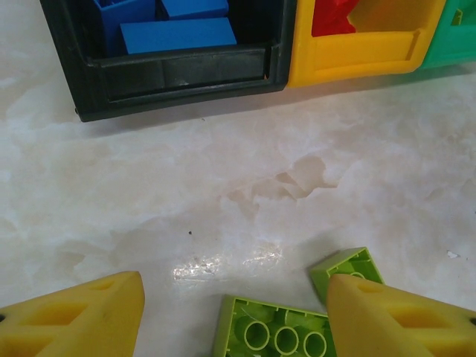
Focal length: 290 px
Operator: How far ahead of your fingertips is the black container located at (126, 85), counting only the way the gripper faces?
Robot: 0.081 m
Operator: Find the gripper-frame vertical offset from the pointing axis to the black container.
Robot: up by 0.051 m
Operator: How far in the gripper's pointing direction does the lego located at (354, 262) lie beyond the fingertips?
Robot: 0.065 m
Operator: Is the lego located at (354, 262) left or right of the gripper, and by how much?
Robot: right by 0.070 m
Operator: Tell me the sideways distance I'd have to cover to line up with the black container.
Robot: left by 0.054 m
